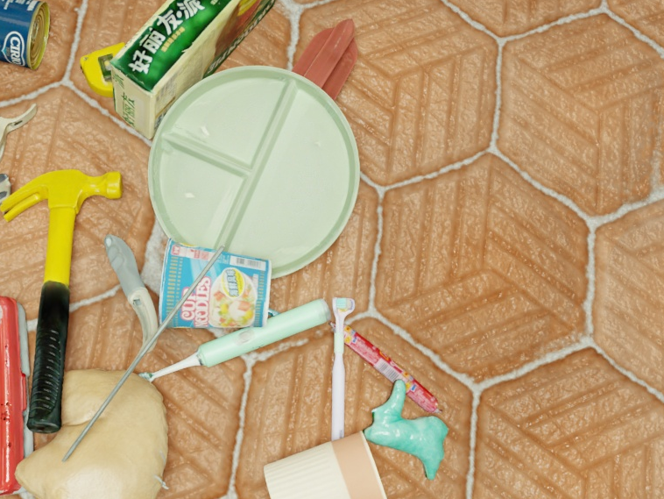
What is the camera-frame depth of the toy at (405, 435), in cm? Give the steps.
Edges: (372, 410), (444, 457)
True size across the line of sight ≈ 9.1 cm
Size in the image = √((444 - 372)² + (457 - 410)²) = 86 px
Focal length ≈ 800 px
Depth = focal length × true size / size in the image = 800 × 9.1 / 86 = 84.7 cm
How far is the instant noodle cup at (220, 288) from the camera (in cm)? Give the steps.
Edges: (160, 284), (269, 284)
True size across the line of sight ≈ 11.4 cm
Size in the image = 269 - 160 = 109 px
Depth = focal length × true size / size in the image = 800 × 11.4 / 109 = 83.7 cm
